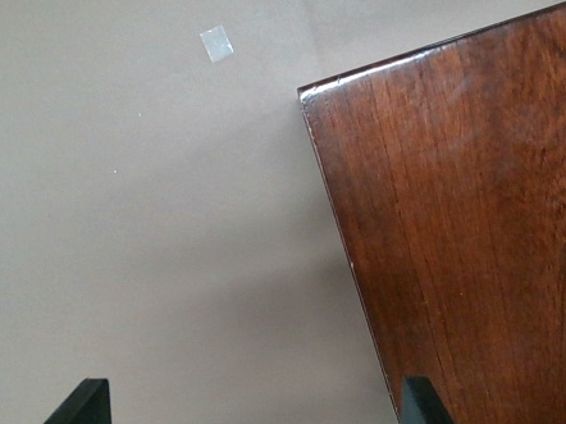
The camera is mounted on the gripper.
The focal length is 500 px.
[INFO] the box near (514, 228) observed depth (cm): 30
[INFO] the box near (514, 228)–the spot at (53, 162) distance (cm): 43
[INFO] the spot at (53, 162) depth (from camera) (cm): 50
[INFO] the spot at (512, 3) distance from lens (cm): 47
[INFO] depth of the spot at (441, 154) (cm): 29
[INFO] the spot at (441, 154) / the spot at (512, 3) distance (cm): 27
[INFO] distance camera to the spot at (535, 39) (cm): 28
